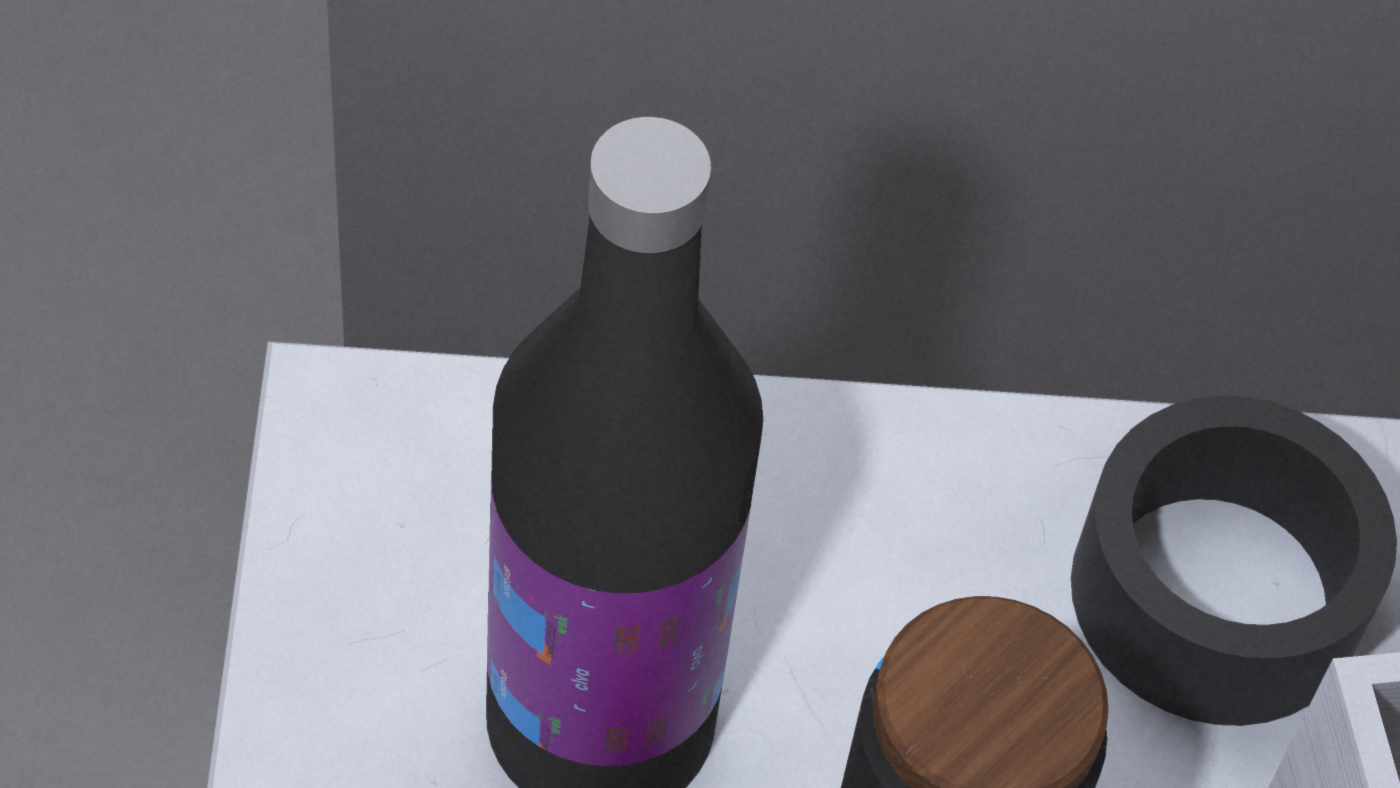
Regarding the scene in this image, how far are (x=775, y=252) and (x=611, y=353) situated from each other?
0.68m

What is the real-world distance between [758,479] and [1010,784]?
0.24m

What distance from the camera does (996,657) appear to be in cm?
88.6

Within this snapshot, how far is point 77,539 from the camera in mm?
2074

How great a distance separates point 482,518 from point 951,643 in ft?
0.77

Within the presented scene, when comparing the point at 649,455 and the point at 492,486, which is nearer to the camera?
the point at 649,455

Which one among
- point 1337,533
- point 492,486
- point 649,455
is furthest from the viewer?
point 1337,533

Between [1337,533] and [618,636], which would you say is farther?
[1337,533]

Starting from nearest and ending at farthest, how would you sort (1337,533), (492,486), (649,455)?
(649,455) < (492,486) < (1337,533)

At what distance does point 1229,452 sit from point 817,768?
18.0cm

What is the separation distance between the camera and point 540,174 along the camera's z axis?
145.3cm

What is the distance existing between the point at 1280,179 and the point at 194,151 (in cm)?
103.6

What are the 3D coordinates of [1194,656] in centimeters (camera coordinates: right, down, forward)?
(16.0, 8.5, 101.3)

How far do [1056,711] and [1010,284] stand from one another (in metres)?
0.65

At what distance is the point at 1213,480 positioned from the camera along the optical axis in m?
1.08

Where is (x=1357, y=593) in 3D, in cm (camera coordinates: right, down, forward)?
(21.5, 6.5, 102.1)

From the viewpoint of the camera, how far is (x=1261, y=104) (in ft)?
4.56

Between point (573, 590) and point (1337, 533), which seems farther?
point (1337, 533)

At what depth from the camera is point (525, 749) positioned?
989mm

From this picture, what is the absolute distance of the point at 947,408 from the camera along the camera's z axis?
1107 mm

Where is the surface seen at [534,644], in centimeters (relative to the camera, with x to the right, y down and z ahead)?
(-4.9, 7.4, 92.8)

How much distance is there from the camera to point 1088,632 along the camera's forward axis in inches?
41.56

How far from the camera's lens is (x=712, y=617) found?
92.4 cm
